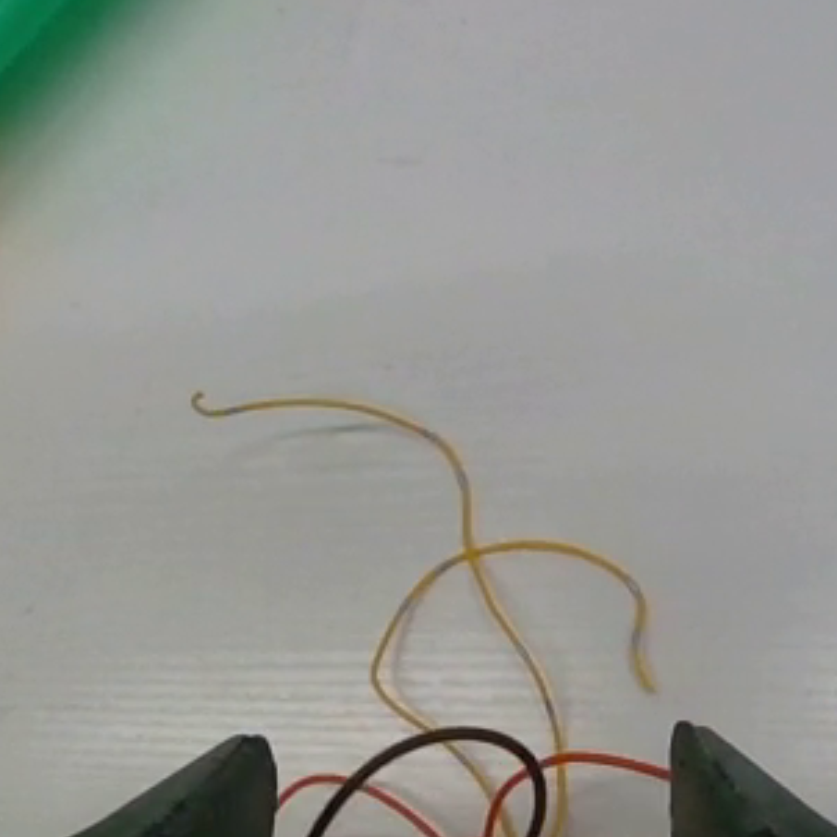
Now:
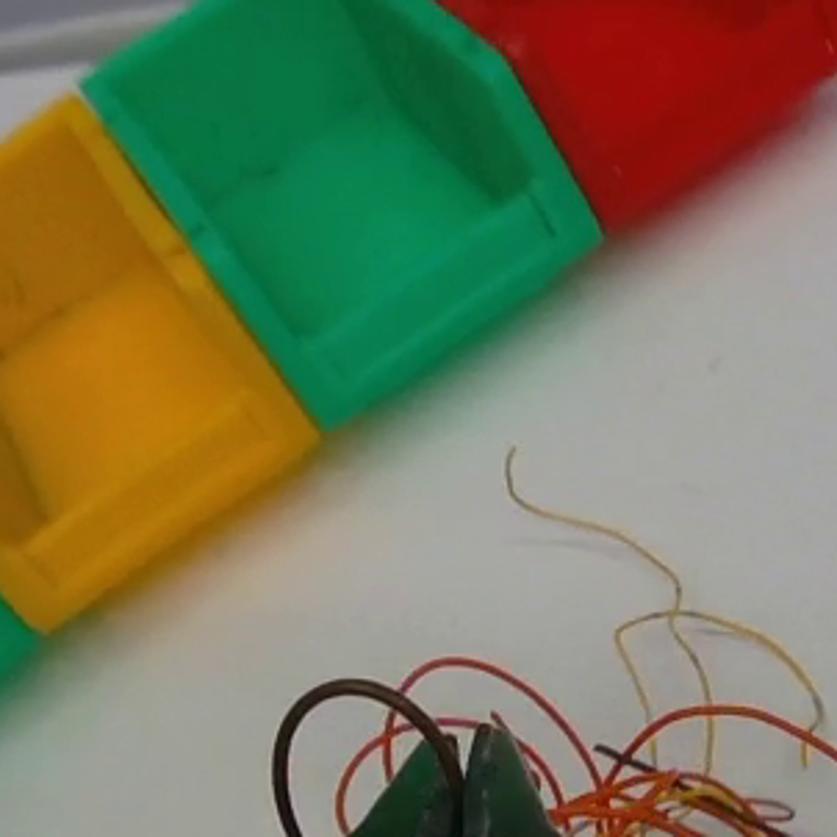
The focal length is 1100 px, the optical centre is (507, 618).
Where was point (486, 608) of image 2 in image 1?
[184, 365]
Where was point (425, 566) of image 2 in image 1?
[97, 325]
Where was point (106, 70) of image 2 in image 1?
out of view
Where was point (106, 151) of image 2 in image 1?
out of view
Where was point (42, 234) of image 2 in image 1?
out of view
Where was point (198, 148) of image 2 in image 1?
out of view
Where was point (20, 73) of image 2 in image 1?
out of view
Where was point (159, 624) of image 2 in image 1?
out of view
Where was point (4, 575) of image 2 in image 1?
out of view
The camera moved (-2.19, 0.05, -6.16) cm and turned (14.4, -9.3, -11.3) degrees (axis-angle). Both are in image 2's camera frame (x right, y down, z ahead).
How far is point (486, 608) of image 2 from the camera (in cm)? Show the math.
Match in image 1: (184, 365)
Lens distortion: small
Without the rotation = (184, 365) rotated by (-14.4, 9.3, 11.3) degrees = (403, 610)
Disparity in x = 403 - 486 = -83 px
Pixels from centre = 403 - 507 = -104 px
Depth = (focal length · move right - pixels from centre · move ahead) / disparity = (1100 · (-2.19) - (-104) · (-6.16)) / (-83) = (-2409 - 640.64) / (-83) = -3049.64 / (-83) = 36.7 cm
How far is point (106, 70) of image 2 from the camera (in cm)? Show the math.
Match in image 1: out of view, so can't triangulate
Depth by eye ≈ 42.1 cm
